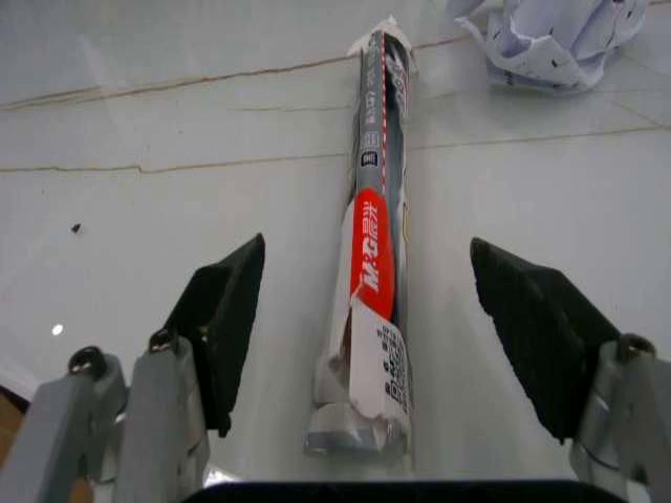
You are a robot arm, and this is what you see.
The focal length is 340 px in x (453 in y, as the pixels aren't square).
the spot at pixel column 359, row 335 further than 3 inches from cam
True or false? true
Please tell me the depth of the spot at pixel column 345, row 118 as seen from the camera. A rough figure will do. The depth is 9 inches.
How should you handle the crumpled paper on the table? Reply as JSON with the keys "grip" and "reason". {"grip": "close gently around the middle of the ball", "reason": "crumpled paper is light and squashes easily"}
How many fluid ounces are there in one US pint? There are 16 US fluid ounces in one US pint.
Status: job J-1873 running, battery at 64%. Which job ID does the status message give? The job ID is J-1873.
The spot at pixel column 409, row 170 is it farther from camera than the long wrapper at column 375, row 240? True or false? true
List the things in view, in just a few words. Long wrapper, crumpled paper, gripper fingers, veined tabletop.
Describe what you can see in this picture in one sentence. A long, narrow M&G wrapper in grey, red and white lies between two black-padded gripper fingers on a pale, veined surface, with a crumpled piece of paper behind it.
